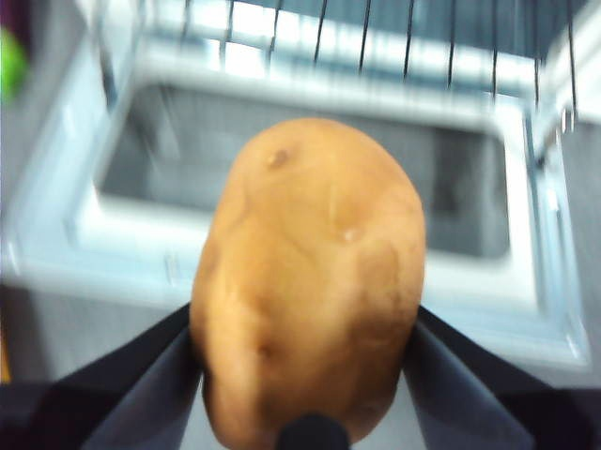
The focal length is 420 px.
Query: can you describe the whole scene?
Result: a shiny, brownish-orange object that looks like a potato fills the middle of the view, between the dark fingers of a gripper. behind it, out of focus, is a whitish rack or basket with thin wires on a grey surface. there's a bit of bright green at the left edge.
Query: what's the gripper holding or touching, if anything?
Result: a brown potato-like object
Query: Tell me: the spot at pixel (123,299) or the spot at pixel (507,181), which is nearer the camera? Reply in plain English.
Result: Of the spot at pixel (123,299) and the spot at pixel (507,181), the camera is closer to the spot at pixel (123,299).
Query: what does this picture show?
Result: a close-up of a brown, potato-like object at the gripper, with a blurry white wire rack or basket behind it.
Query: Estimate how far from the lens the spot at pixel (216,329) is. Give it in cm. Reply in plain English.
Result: The camera depth at the spot at pixel (216,329) is 8.6 cm.
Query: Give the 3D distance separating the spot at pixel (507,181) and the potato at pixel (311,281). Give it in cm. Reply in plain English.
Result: The segment joining the spot at pixel (507,181) and the potato at pixel (311,281) has a length of 25.4 cm.
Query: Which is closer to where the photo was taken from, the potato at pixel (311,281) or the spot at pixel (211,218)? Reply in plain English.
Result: Of the spot at pixel (211,218) and the potato at pixel (311,281), the one nearer the lens is the potato at pixel (311,281).
